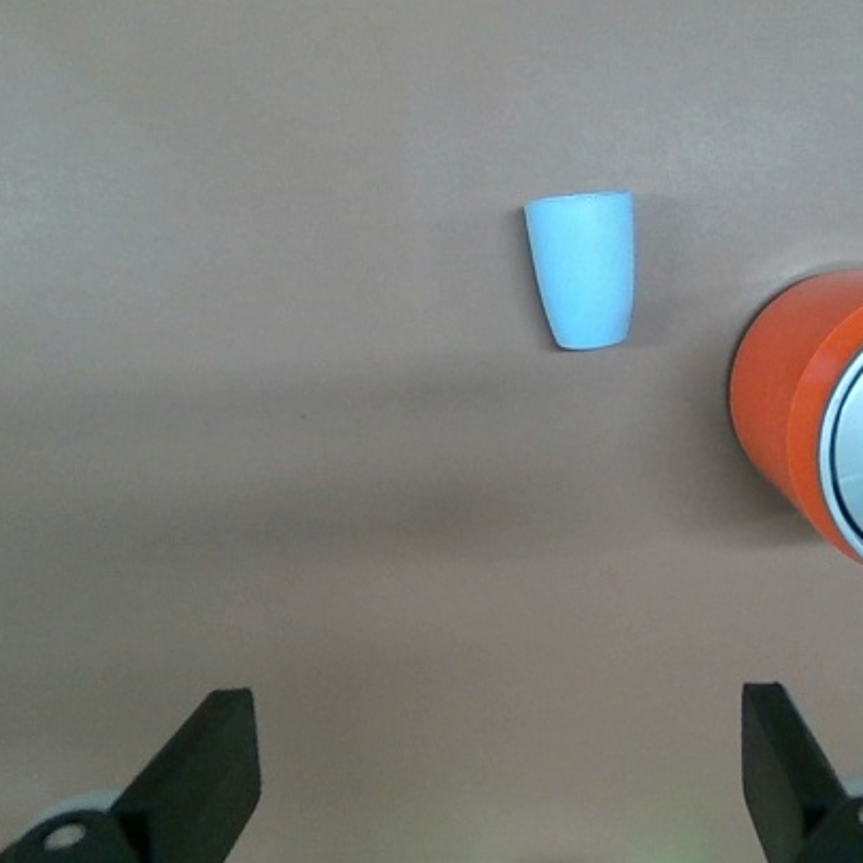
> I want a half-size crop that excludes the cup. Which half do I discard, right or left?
Right
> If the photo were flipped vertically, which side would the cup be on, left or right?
Right
